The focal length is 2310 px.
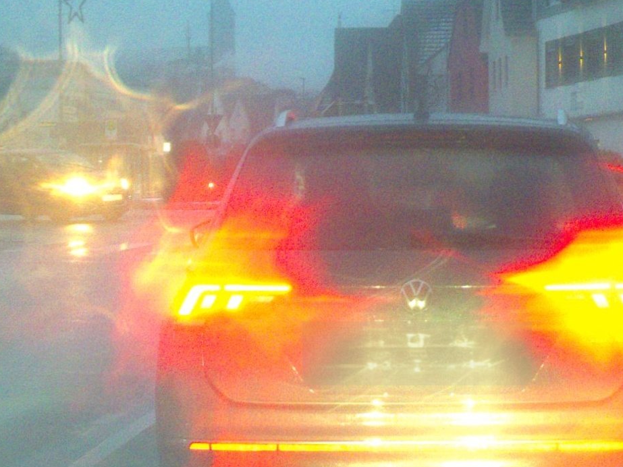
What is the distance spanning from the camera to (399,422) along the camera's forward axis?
7.21 metres

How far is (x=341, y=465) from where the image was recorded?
7.12m

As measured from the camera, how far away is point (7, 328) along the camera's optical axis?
18.9 metres

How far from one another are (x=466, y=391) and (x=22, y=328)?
1209 cm

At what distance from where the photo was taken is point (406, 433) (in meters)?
7.21

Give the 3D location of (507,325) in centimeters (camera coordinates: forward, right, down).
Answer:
(722, 61, 29)

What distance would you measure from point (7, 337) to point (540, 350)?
12.0 m

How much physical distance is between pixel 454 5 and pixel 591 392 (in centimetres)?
127

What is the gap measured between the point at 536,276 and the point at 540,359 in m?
0.26

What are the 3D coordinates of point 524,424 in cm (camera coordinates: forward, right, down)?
(713, 66, 59)

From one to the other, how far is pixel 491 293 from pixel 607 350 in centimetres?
40

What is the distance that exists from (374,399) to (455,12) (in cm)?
123

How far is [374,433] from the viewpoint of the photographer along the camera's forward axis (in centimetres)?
719

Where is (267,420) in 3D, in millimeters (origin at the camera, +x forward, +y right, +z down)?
(7261, -136, 582)

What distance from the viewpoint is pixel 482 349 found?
23.7 ft

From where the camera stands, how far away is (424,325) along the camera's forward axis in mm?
7229

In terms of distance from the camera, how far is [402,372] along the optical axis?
7194mm

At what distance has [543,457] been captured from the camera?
7.08 m
